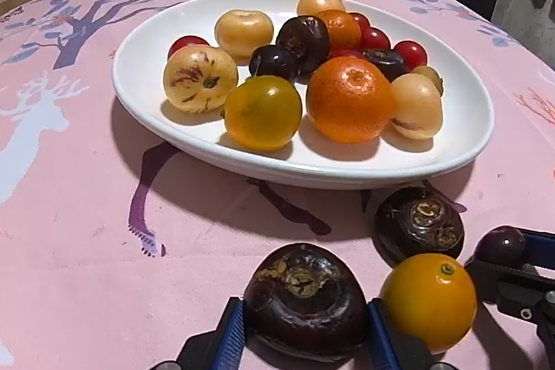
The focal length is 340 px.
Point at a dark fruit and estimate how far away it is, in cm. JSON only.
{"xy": [304, 300], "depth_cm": 11.3}
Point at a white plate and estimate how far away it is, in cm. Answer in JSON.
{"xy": [145, 51], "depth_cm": 19.4}
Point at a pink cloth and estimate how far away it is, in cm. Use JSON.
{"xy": [87, 273], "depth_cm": 12.4}
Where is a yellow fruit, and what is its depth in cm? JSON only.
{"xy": [430, 298], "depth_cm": 10.6}
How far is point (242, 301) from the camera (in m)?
0.120
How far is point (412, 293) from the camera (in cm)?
10.9
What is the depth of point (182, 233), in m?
0.145
